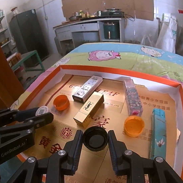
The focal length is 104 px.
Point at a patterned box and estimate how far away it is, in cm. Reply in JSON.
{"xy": [132, 98], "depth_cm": 15.6}
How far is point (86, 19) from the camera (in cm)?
113.2
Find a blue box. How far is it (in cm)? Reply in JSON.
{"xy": [159, 132], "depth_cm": 12.1}
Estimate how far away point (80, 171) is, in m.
0.118
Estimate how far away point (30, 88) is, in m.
0.264
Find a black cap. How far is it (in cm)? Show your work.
Position in the image: (95, 139)
Edges: (95, 125), (95, 151)
Size in the image = 151 - 125 = 26 px
Physical size: about 3.2 cm
Distance from the camera = focal length * physical size / size in the image = 104 * 3.2 / 26 = 12.8 cm
